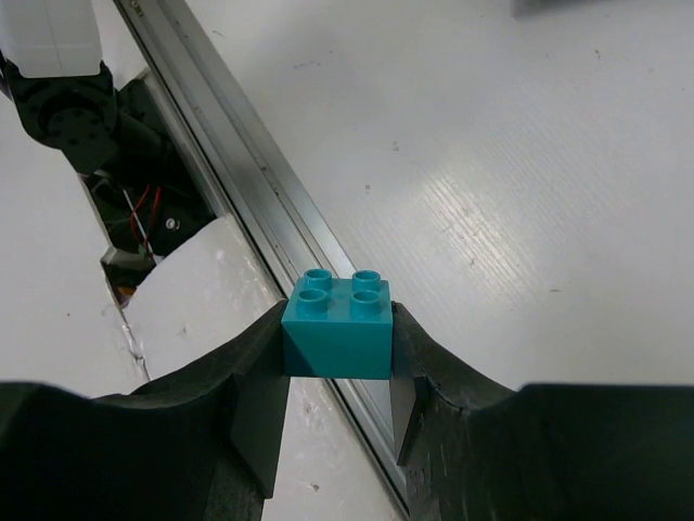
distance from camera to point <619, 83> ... 0.299 meters
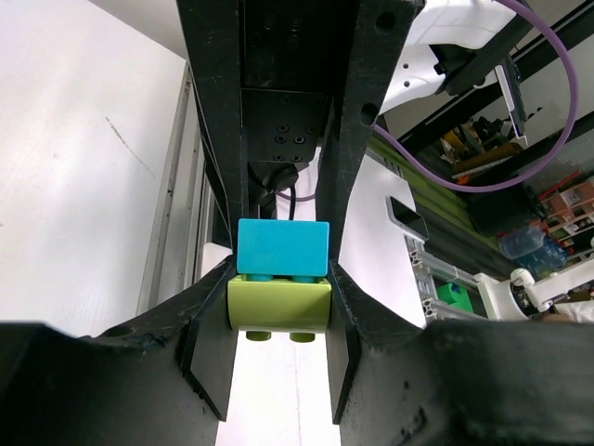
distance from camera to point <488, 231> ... 4.216 meters
